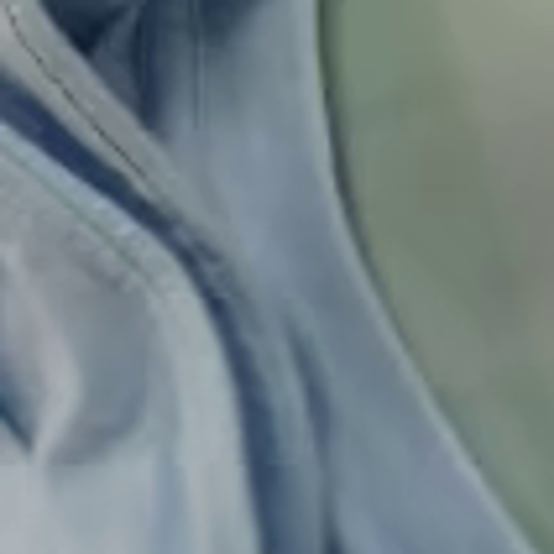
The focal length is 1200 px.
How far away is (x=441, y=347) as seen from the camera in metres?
0.208

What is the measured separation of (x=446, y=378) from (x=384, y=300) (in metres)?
0.018

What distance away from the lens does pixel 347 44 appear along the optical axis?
210mm

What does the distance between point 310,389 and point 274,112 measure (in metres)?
0.050

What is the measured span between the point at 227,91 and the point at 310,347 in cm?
4.9

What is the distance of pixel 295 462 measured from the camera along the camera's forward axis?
0.736 feet

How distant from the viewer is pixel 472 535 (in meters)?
0.210

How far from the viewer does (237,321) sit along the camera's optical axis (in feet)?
0.740

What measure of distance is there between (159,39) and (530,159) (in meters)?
0.075

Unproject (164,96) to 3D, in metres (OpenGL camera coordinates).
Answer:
(-0.021, 0.033, -0.231)

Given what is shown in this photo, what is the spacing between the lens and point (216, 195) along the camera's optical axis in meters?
0.228

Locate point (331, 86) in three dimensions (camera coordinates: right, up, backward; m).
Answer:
(0.010, 0.032, -0.212)

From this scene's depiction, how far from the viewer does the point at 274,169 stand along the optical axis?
0.724 ft

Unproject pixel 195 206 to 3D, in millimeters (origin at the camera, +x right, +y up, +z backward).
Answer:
(-15, 13, -229)

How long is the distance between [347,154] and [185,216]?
3.5 centimetres

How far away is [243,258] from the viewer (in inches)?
8.92

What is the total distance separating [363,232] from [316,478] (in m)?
0.047

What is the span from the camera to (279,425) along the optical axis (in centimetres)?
22.5
